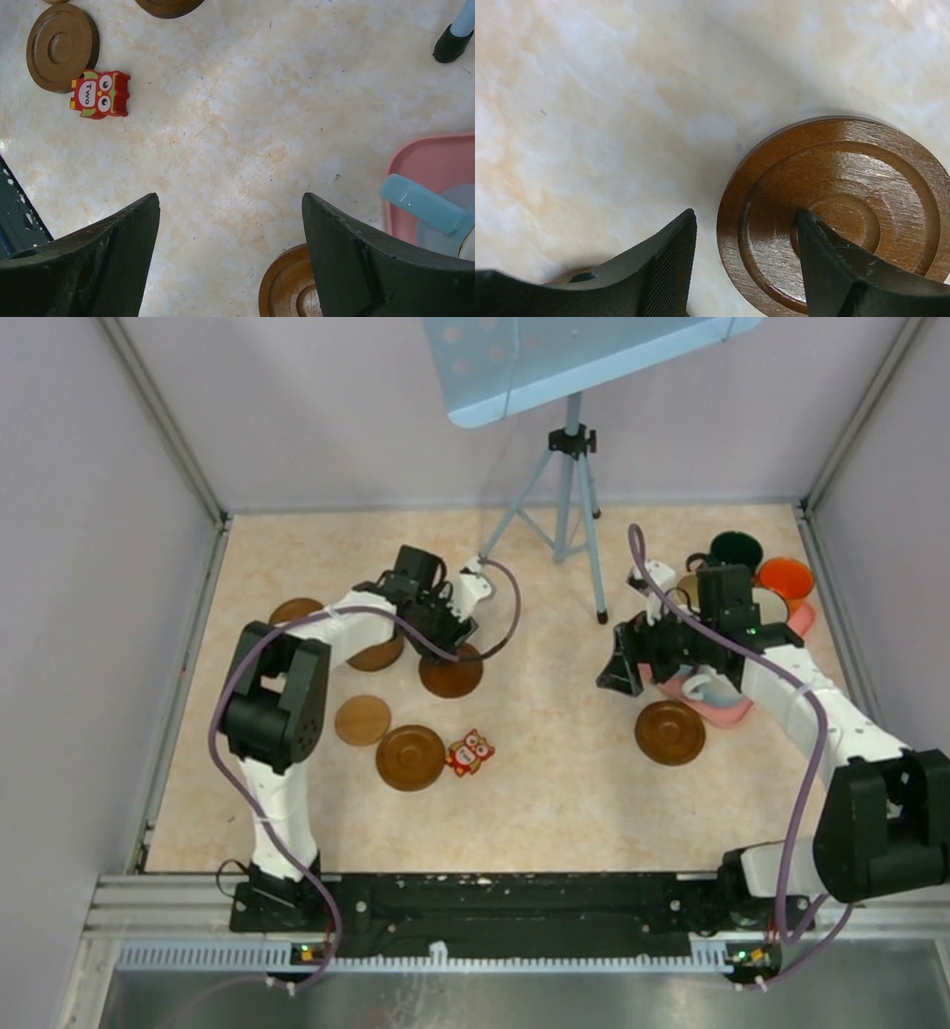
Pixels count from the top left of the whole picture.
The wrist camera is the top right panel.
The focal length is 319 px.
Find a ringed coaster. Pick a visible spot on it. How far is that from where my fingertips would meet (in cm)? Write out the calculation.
Where the fingertips would meet: pixel (746, 217), depth ≈ 14.9 cm
Ringed coaster: pixel (870, 198), depth ≈ 14.1 cm
Ahead = object depth − fingertip depth = 14.1 − 14.9 = -0.8 cm
Right of the fingertips ≈ 5.5 cm
Down from the fingertips ≈ -0.9 cm
Total distance = √(ahead² + right² + down²) = √((-0.8)² + 5.5² + (-0.9)²) = 5.6 cm
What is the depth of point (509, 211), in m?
0.17
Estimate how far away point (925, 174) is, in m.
0.14
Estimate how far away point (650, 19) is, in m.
0.14
